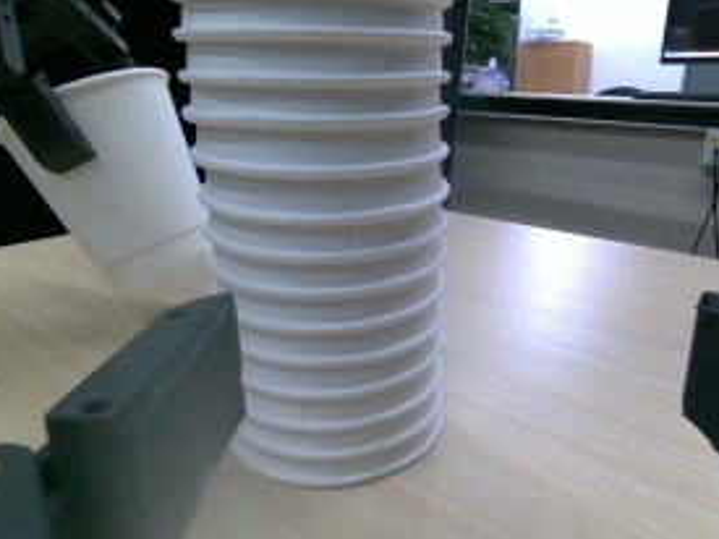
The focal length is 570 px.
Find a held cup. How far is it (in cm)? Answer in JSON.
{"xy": [121, 171], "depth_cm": 27.1}
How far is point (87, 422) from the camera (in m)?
0.064
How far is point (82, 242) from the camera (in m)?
0.284
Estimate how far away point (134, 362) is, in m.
0.078
